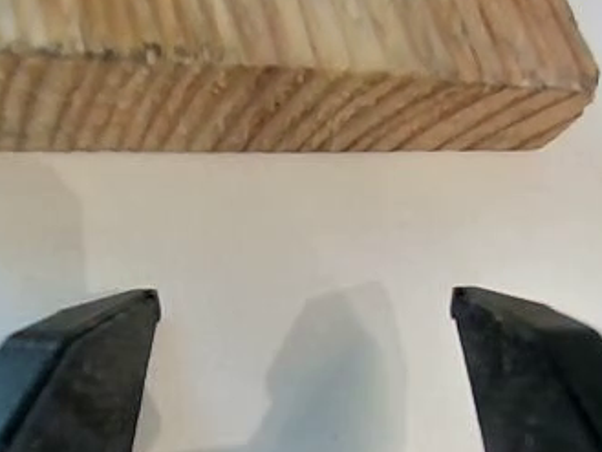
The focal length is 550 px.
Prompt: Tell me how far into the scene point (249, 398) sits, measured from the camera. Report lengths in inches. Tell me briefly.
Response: Around 4.0 in.

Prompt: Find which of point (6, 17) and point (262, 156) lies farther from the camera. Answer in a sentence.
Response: I think point (262, 156).

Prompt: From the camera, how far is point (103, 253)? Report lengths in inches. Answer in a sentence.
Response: It's roughly 4.1 in from the lens.

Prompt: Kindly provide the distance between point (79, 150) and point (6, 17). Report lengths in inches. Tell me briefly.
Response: Around 1.1 in.

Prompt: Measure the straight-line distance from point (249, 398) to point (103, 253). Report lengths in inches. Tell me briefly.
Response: About 1.5 in apart.

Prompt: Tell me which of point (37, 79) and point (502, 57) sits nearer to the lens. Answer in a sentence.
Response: Point (37, 79) is nearer the lens.

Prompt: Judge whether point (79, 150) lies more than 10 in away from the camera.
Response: nope

